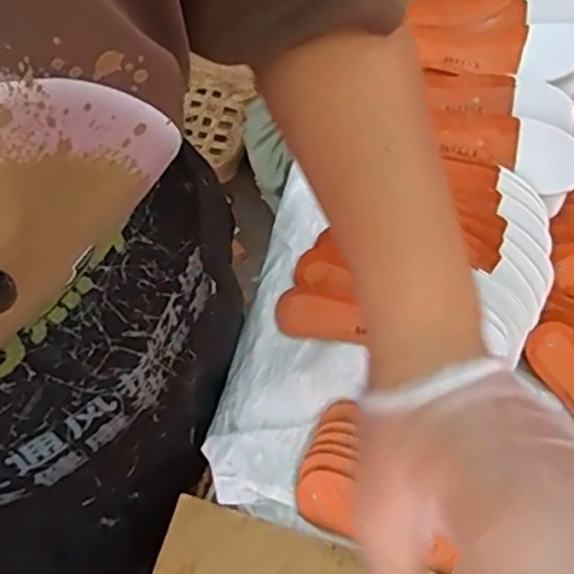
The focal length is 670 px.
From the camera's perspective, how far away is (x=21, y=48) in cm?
19.0

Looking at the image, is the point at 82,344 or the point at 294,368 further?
the point at 294,368

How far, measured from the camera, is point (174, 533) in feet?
1.974

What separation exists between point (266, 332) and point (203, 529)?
0.200m

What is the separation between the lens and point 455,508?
23.0cm

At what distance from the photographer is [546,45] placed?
79.3 centimetres

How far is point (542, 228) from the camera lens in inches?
27.54

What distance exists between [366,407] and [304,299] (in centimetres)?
44.7

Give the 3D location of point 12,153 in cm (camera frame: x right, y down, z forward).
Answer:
(-8.4, -4.1, 20.2)

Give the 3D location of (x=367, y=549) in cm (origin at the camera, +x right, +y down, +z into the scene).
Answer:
(2.9, 9.7, 25.1)

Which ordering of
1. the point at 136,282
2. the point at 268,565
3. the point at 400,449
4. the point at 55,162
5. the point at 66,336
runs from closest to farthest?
the point at 55,162, the point at 400,449, the point at 66,336, the point at 136,282, the point at 268,565

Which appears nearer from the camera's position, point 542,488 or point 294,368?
point 542,488

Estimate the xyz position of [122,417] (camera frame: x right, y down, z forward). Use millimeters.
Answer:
(-103, 82, 423)

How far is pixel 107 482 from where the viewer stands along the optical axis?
493 mm

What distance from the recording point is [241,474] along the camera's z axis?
619 mm

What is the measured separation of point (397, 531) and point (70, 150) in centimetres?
17.4

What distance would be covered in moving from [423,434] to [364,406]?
0.085 ft

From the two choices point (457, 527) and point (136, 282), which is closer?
point (457, 527)

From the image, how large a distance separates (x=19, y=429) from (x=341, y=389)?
0.368 meters

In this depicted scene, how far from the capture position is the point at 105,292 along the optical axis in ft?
1.121

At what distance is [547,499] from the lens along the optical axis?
0.225m

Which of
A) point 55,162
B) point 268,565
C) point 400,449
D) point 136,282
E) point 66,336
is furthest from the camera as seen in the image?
point 268,565

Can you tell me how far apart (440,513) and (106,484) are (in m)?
0.330
